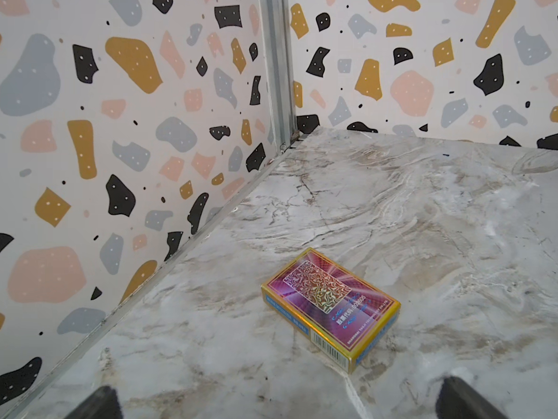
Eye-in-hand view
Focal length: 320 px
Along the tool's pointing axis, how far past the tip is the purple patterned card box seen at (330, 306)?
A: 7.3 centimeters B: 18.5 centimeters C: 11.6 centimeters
C
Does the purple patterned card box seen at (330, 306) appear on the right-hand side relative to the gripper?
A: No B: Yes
B
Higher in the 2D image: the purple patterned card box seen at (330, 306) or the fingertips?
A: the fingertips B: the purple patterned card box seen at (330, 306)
B
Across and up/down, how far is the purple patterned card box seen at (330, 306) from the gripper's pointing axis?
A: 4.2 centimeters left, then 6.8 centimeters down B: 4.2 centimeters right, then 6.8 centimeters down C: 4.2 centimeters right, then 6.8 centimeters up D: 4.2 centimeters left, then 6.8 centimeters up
B
